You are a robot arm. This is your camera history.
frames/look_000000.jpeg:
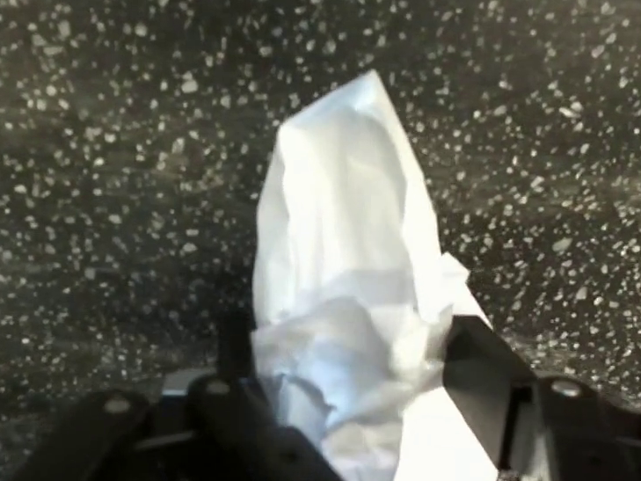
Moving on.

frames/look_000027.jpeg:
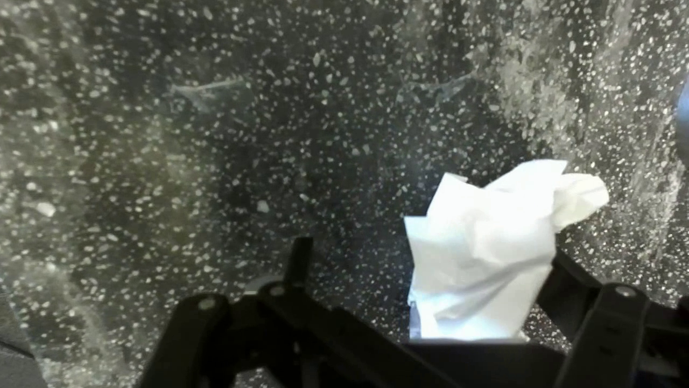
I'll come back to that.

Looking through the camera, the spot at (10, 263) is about 14 centimeters away.
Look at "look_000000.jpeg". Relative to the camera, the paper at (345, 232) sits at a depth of 15 centimeters.
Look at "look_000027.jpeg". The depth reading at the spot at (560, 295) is 14 centimeters.
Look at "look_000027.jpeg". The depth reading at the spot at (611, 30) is 16 centimeters.
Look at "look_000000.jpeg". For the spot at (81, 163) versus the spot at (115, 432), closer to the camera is the spot at (115, 432).
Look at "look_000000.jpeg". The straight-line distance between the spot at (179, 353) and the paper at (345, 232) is 7 centimeters.
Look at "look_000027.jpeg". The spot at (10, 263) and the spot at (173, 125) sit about 8 centimeters from each other.
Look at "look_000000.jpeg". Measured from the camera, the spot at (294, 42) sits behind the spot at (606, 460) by 4 centimeters.
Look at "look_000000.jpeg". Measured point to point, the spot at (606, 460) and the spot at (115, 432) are 8 centimeters apart.
